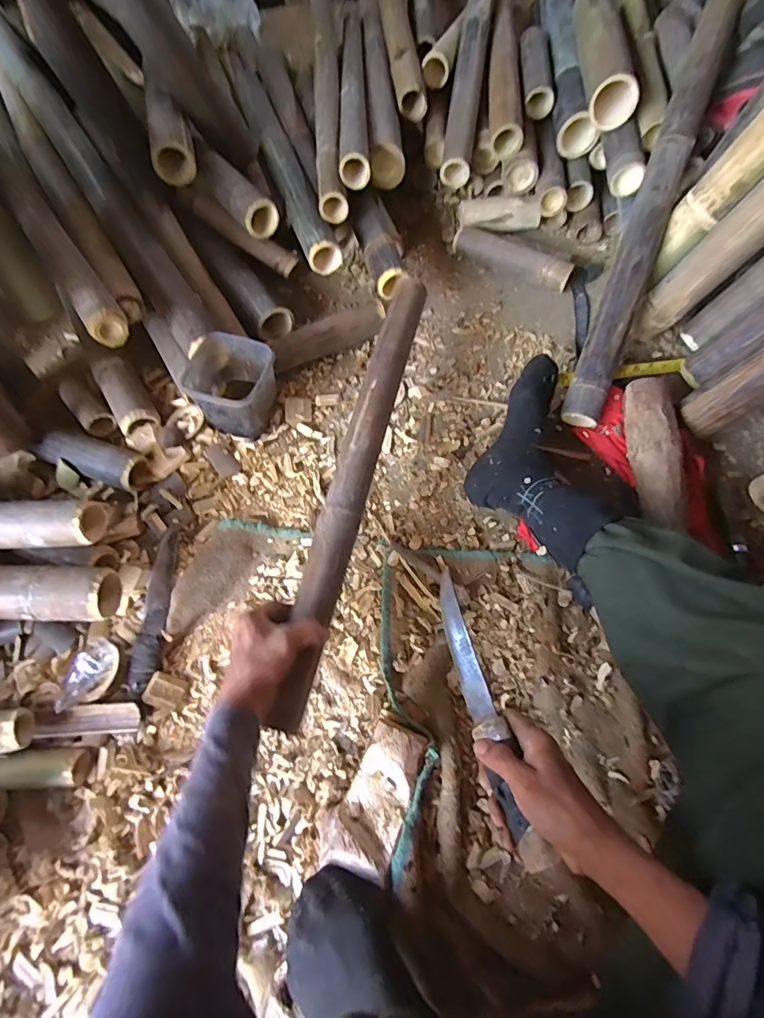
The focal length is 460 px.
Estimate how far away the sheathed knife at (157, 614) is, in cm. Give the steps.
Edges: (167, 530), (139, 700)
Physical size parallel to the image plane ≈ 24.2 cm
Size in the image = sqrt((167 - 139)^2 + (700 - 530)^2) = 172 px
Depth = focal length * physical size / size in the image = 460 * 24.2 / 172 = 64.7 cm
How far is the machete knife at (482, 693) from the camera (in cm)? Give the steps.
Edges: (445, 569), (526, 835)
Physical size parallel to the image plane ≈ 30.4 cm
Size in the image = sqrt((526 - 445)^2 + (835 - 569)^2) = 278 px
Depth = focal length * physical size / size in the image = 460 * 30.4 / 278 = 50.3 cm
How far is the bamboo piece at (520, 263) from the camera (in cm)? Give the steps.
Edges: (455, 235), (570, 279)
Physical size parallel to the image plane ≈ 23.4 cm
Size in the image = sqrt((570 - 455)^2 + (279 - 235)^2) = 123 px
Depth = focal length * physical size / size in the image = 460 * 23.4 / 123 = 87.5 cm
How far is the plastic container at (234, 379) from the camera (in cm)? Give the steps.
Edges: (228, 333), (229, 434)
Physical size parallel to the image plane ≈ 16.0 cm
Size in the image = sqrt((229 - 228)^2 + (434 - 333)^2) = 101 px
Depth = focal length * physical size / size in the image = 460 * 16.0 / 101 = 72.9 cm
